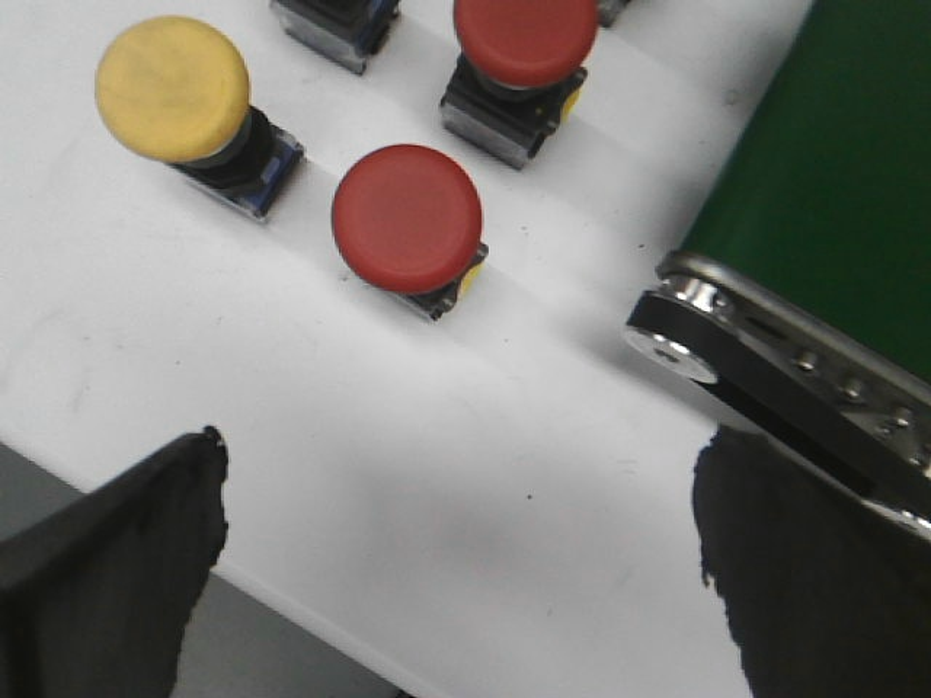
To grasp the red button located at [405, 204], what opening width is needed? around 37 mm
